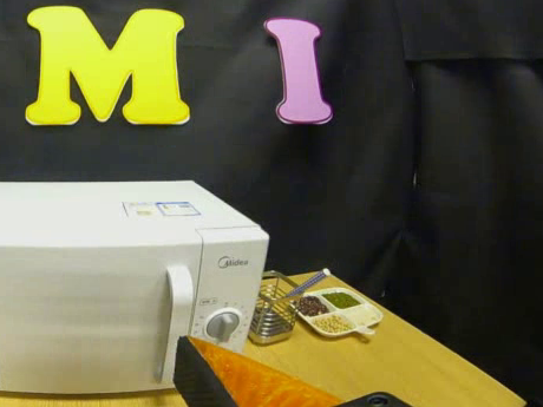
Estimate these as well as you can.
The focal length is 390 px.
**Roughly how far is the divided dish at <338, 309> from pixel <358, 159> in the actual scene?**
488 mm

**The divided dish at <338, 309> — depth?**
662 mm

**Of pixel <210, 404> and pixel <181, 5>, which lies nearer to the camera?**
pixel <210, 404>

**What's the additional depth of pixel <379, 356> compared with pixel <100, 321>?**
229 mm

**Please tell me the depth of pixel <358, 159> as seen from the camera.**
1003 mm

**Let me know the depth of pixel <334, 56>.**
917 mm

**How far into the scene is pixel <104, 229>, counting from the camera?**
331 mm

